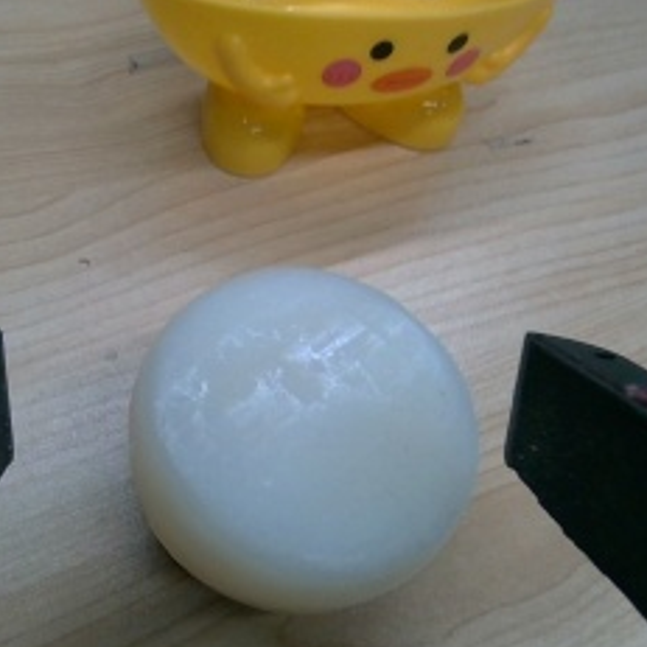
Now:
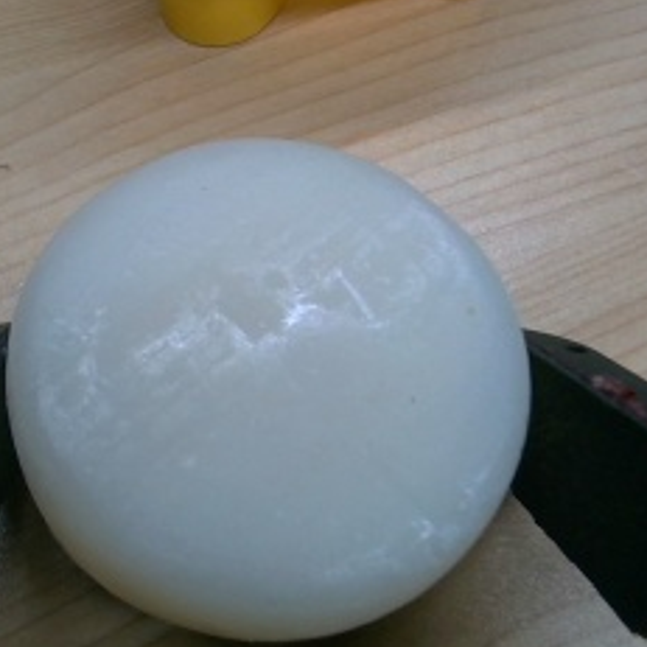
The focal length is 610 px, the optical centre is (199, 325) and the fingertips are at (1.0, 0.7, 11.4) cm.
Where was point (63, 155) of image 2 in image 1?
[131, 255]
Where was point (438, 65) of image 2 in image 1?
[412, 203]
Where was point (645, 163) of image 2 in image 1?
[561, 287]
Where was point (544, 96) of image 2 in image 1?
[490, 232]
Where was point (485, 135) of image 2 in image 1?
[447, 259]
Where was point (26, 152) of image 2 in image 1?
[102, 250]
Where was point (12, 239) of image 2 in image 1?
[94, 319]
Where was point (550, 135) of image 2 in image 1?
[494, 262]
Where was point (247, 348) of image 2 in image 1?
[301, 411]
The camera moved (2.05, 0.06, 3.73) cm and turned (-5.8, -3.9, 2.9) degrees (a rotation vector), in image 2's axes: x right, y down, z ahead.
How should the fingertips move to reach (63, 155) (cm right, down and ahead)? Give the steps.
Same point in image 1: (131, 255)
Lens distortion: small
Corrected for the turn = (131, 255) rotated by (5.8, 3.9, -2.9) degrees = (167, 195)
Disparity in x = 167 − 63 = 104 px
Pixels from centre = 167 − 199 = -32 px
Depth = (focal length × move right − pixels from centre × move ahead) / disparity = (610 × 2.05 − (-32) × 3.73) / 104 = (1250.5 − (-119.36)) / 104 = 1369.86 / 104 = 13.2 cm
Right of the camera = (x − centre x) × depth / focal length = (63 − 199) × 13.2 / 610 = -2.9 cm
Down from the camera = (y − centre y) × depth / focal length = (155 − 325) × 13.2 / 610 = -3.7 cm
From the fingertips = (right, down, depth) − fingertips = (-2.9, -3.7, 13.2) − (1.0, 0.7, 11.4) = (-3.9, -4.4, 1.8) cm
Between the fingers? no
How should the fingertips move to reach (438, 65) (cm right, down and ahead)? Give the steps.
Same point in image 1: (412, 203)
Lens distortion: small
Corrected for the turn = (412, 203) rotated by (5.8, 3.9, -2.9) degrees = (458, 121)
Disparity in y = 121 − 65 = 56 px
Pixels from centre = 121 − 325 = -204 px
Depth = (focal length × move down − pixels from centre × move ahead) / disparity = (610 × 0.06 − (-204) × 3.73) / 56 = (36.6 − (-760.92)) / 56 = 797.52 / 56 = 14.2 cm
Right of the camera = (x − centre x) × depth / focal length = (438 − 199) × 14.2 / 610 = 5.6 cm
Down from the camera = (y − centre y) × depth / focal length = (65 − 325) × 14.2 / 610 = -6.1 cm
From the fingertips = (right, down, depth) − fingertips = (5.6, -6.1, 14.2) − (1.0, 0.7, 11.4) = (4.6, -6.8, 2.8) cm
Between the fingers? no
